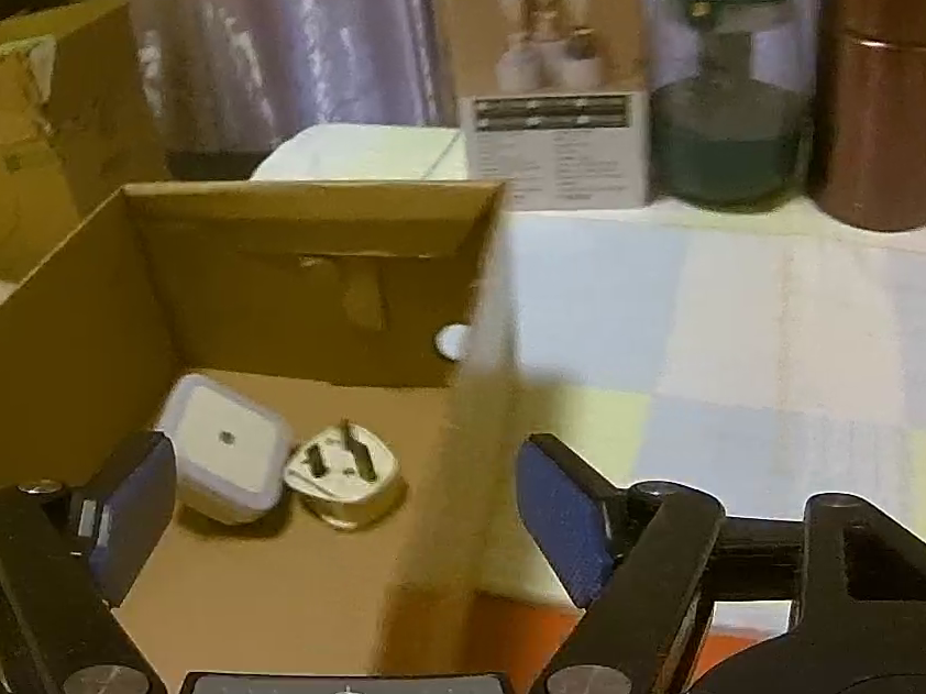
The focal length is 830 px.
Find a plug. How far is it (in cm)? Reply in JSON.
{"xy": [350, 476], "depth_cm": 37.6}
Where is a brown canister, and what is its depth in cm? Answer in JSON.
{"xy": [889, 86], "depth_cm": 45.0}
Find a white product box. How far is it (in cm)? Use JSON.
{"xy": [553, 86], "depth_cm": 53.7}
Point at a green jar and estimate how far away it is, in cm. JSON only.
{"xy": [729, 86], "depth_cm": 50.2}
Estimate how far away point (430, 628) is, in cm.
24.7
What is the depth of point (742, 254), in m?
0.50
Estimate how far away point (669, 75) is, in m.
0.52
